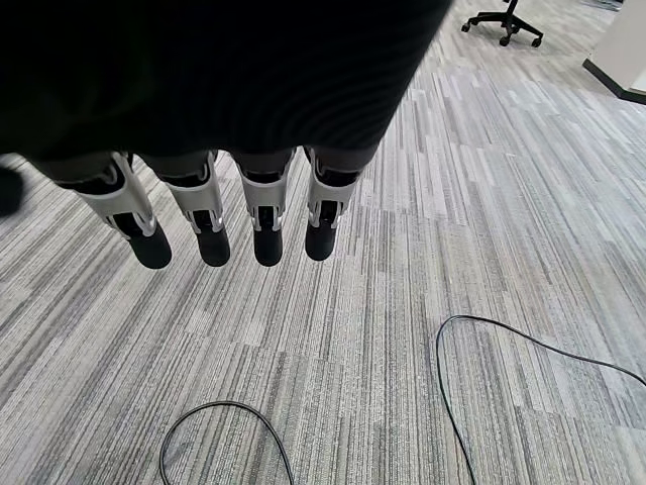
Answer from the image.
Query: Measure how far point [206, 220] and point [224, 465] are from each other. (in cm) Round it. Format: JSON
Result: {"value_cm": 46}
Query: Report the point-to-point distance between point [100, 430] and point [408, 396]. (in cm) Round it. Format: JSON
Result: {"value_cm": 48}
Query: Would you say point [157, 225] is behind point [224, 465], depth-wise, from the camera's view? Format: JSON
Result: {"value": false}
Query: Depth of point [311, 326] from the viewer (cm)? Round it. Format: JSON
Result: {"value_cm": 61}
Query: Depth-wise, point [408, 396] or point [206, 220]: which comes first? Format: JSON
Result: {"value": "point [206, 220]"}
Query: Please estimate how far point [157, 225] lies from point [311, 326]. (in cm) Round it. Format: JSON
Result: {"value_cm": 51}
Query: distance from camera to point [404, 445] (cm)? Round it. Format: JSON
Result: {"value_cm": 51}
